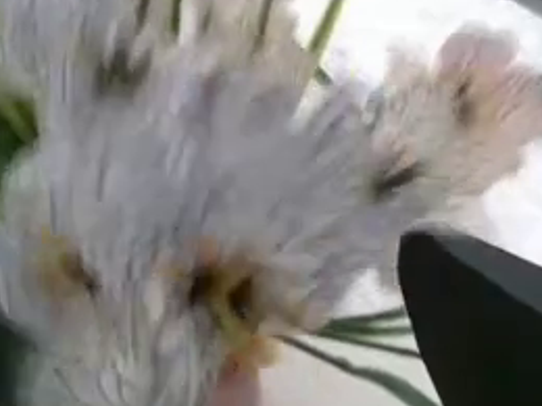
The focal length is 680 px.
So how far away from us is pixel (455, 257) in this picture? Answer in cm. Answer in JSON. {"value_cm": 9.6}
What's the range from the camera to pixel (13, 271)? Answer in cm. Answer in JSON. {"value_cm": 8.3}
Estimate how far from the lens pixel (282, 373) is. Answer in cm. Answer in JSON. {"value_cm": 40.5}
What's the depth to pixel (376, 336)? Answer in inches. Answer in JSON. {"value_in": 16.5}
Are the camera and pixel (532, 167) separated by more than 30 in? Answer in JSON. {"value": false}
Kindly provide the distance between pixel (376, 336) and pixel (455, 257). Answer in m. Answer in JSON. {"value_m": 0.332}
